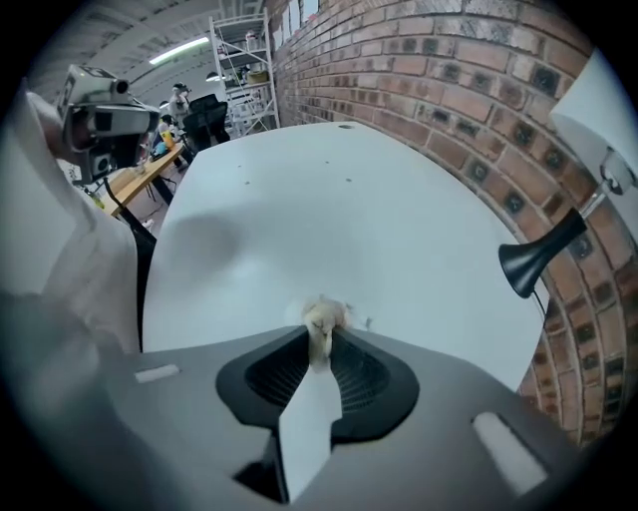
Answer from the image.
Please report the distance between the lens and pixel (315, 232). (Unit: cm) 17.2
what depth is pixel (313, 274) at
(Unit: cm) 14.4
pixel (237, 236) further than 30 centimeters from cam No
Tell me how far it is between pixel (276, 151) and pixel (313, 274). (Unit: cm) 32.5
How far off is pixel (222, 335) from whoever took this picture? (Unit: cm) 11.1
